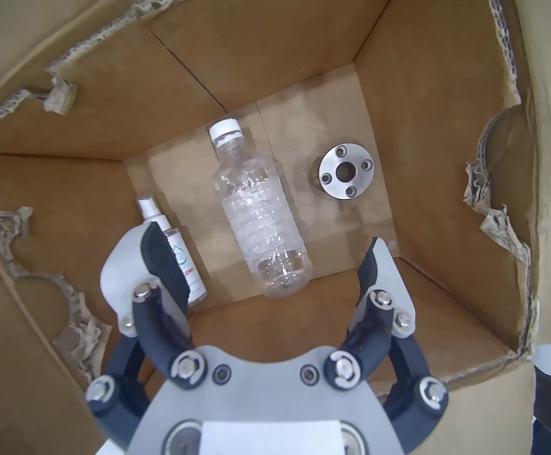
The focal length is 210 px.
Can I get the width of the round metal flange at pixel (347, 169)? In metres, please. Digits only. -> 0.061
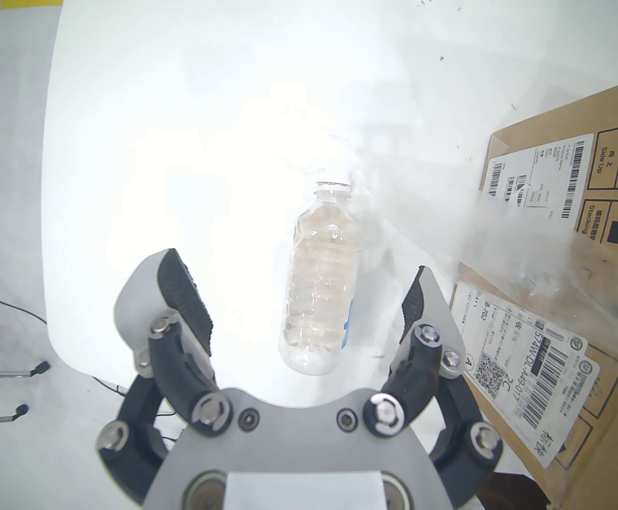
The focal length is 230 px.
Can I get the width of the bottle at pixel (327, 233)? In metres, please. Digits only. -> 0.057
